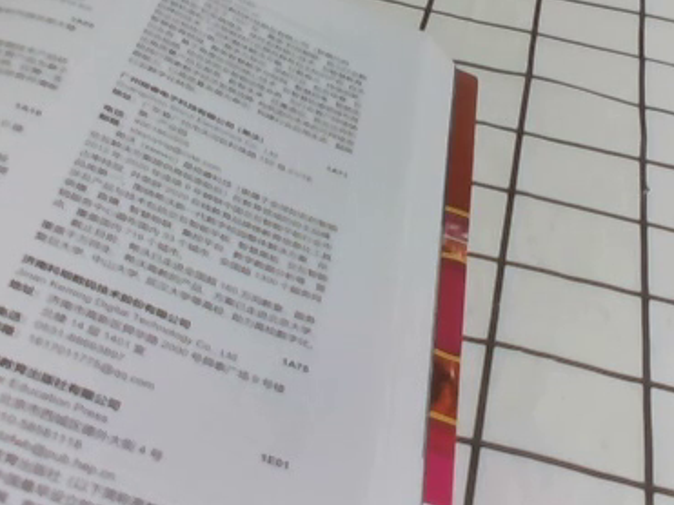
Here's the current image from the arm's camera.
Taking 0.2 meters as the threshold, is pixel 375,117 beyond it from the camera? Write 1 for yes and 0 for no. 1
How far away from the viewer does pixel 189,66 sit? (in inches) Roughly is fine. roughly 14 inches
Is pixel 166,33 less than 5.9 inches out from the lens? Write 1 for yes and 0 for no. 0
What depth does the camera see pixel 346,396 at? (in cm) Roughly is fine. roughly 30 centimeters
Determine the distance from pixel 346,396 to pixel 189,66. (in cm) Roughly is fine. roughly 13 centimeters
